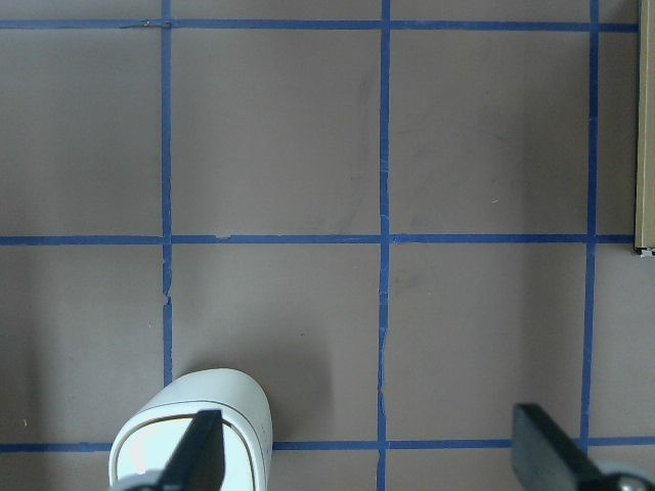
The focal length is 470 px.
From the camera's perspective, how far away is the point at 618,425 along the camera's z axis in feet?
1.792

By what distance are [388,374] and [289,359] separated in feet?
0.374

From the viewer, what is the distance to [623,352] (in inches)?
21.32

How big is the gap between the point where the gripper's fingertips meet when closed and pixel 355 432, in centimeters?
41.2

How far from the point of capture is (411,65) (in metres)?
0.518

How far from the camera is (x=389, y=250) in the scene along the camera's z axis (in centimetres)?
53.0

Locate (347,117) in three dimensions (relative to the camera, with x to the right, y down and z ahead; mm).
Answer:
(15, -138, 519)

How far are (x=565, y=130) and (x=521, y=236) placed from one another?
5.03 inches

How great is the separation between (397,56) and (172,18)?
247 millimetres

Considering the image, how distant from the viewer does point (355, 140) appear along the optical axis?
0.521 meters

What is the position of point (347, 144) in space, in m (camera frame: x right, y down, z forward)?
(0.015, -0.108, 0.521)

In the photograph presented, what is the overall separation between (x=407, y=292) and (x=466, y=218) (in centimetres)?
10.5

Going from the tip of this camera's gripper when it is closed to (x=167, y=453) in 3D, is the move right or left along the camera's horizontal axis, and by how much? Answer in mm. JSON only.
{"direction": "left", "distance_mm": 152}

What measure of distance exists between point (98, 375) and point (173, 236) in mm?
179

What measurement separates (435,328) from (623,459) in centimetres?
27.3

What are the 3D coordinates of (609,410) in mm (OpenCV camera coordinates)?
(319, 195, 545)

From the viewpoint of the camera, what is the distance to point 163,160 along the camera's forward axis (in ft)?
1.697

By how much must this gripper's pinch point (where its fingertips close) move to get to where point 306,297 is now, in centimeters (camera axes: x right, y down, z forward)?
(-4.1, 0.2, 37.1)

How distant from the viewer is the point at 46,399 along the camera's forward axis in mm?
531

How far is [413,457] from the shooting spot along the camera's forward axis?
543 mm

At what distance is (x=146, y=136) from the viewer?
515mm

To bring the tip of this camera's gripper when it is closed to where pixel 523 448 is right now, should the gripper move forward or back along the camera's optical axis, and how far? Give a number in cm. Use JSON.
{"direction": "back", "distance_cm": 2.2}
